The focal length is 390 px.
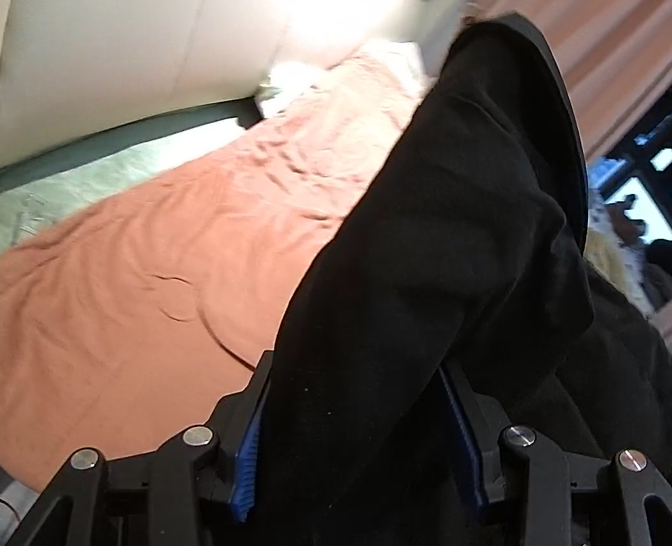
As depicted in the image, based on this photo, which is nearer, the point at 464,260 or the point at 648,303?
the point at 464,260

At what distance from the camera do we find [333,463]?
0.282 feet

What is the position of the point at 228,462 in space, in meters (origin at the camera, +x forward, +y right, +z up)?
(0.071, -0.022, -0.038)

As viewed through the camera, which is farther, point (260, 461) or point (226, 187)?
point (226, 187)

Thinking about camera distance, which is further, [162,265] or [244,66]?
[244,66]

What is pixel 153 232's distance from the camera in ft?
1.332

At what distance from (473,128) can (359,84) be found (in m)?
0.824

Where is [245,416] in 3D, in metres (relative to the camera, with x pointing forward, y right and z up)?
(0.085, -0.021, -0.033)

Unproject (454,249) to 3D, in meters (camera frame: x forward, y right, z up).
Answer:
(0.091, 0.028, 0.005)

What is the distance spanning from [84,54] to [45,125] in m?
0.086

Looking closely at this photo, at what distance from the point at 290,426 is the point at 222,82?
565 mm

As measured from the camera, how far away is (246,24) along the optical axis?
0.453 m

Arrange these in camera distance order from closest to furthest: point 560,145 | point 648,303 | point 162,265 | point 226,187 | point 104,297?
point 560,145 → point 104,297 → point 162,265 → point 226,187 → point 648,303

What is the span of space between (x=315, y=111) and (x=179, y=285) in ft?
1.395

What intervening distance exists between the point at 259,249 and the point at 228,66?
274 millimetres

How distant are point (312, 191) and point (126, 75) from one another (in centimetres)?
36.1

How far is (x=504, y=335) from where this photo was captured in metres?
0.104

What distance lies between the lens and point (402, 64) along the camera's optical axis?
40.98 inches

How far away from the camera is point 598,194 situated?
6.628 feet

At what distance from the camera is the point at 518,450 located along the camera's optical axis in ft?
0.222

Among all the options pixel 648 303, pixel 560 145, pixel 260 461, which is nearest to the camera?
pixel 260 461

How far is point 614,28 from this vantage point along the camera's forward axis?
102.4cm

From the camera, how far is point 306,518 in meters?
0.087
